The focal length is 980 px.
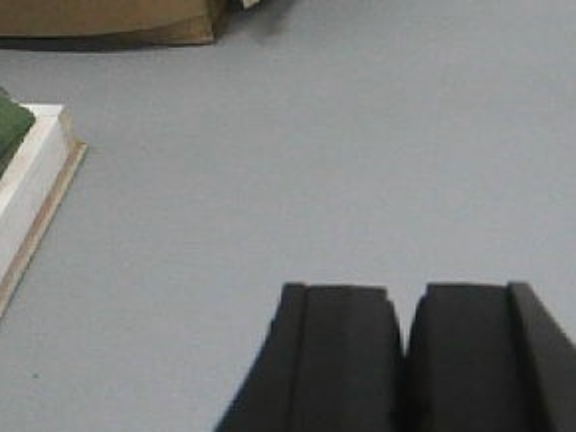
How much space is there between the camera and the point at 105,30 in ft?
5.933

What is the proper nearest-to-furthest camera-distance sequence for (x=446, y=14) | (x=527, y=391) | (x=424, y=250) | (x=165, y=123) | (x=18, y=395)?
1. (x=527, y=391)
2. (x=18, y=395)
3. (x=424, y=250)
4. (x=165, y=123)
5. (x=446, y=14)

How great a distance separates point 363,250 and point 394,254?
4.6 centimetres

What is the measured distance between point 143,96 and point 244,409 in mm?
1673

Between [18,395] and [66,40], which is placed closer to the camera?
[18,395]

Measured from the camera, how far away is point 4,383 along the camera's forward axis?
131.5cm

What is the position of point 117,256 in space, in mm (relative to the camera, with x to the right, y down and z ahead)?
(-239, 55, 1461)

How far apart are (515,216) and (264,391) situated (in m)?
1.365

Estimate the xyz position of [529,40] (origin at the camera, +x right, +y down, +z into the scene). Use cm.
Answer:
(44.5, -32.2, 176.8)

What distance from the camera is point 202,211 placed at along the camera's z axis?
1.513 meters

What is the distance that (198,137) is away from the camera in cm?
164.8

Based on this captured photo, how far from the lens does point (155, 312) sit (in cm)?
137.4

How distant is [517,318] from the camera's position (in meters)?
0.122

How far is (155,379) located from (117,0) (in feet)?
2.483

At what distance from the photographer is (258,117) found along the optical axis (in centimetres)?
166.9

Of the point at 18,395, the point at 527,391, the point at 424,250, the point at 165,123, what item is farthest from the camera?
the point at 165,123

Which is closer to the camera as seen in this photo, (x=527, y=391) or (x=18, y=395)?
(x=527, y=391)

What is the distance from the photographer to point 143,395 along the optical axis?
1278 millimetres

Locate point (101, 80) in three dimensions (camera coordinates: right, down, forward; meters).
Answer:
(-0.330, -0.244, 1.796)

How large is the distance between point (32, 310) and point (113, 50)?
2.064ft

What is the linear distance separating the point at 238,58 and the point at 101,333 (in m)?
0.647

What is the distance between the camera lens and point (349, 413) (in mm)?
106

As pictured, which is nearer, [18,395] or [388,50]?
[18,395]
